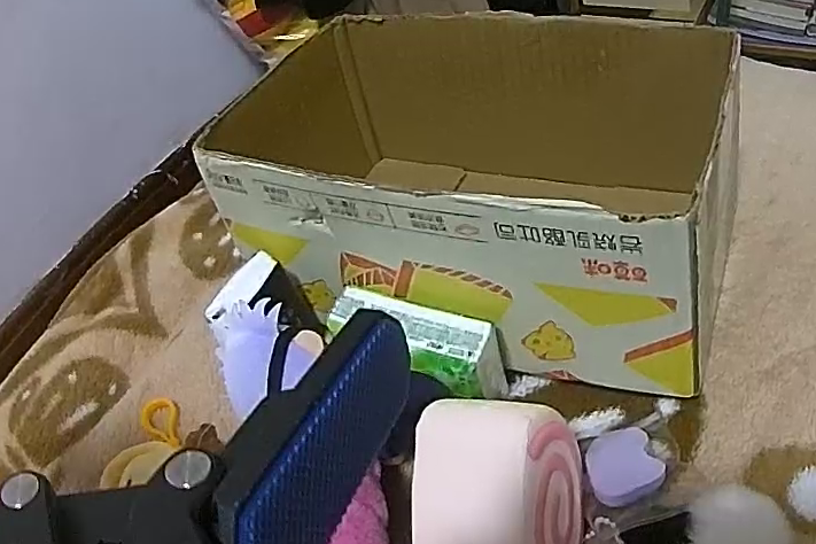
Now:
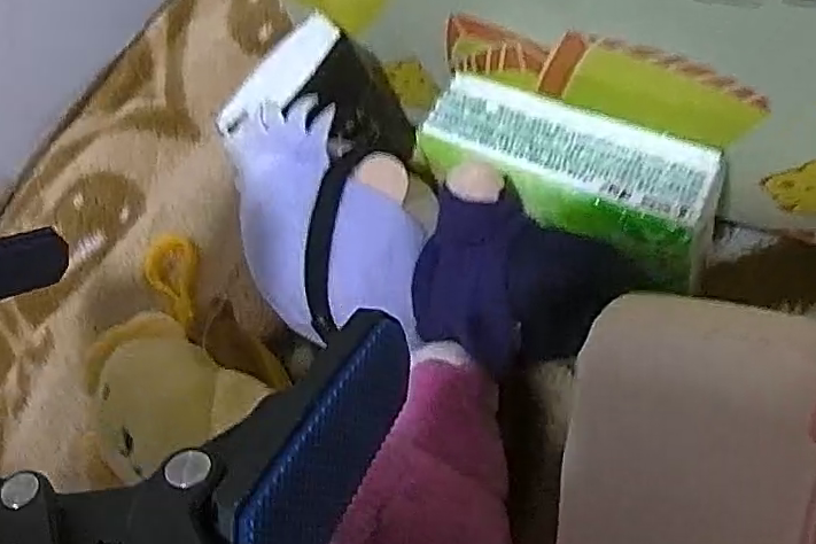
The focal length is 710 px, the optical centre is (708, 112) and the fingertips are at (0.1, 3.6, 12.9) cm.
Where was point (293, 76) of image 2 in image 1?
[250, 288]
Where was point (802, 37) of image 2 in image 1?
[514, 256]
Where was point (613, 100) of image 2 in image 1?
[433, 298]
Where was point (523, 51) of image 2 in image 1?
[382, 272]
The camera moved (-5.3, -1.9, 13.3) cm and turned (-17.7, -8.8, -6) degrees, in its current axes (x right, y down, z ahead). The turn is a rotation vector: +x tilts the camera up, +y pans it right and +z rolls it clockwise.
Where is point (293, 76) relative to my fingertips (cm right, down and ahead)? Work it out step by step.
In image 1: (250, 288)
Lens distortion: too large to triangulate
Depth ≈ 17.3 cm
Right of the camera ≈ -11.6 cm
Down from the camera ≈ -1.0 cm
From the fingertips = (right, down, depth) - fingertips = (-11.6, -1.0, 17.3) - (0.1, 3.6, 12.9) = (-11.7, -4.6, 4.4) cm
Between the fingers? no
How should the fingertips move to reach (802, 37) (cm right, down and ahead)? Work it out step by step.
In image 1: (514, 256)
Lens distortion: too large to triangulate
Depth ≈ 13.9 cm
Right of the camera = (x - centre x) × depth / focal length = (802 - 708) × 13.9 / 710 = 1.8 cm
Down from the camera = (y - centre y) × depth / focal length = (37 - 112) × 13.9 / 710 = -1.5 cm
From the fingertips = (right, down, depth) - fingertips = (1.8, -1.5, 13.9) - (0.1, 3.6, 12.9) = (1.7, -5.1, 1.0) cm
Between the fingers? no
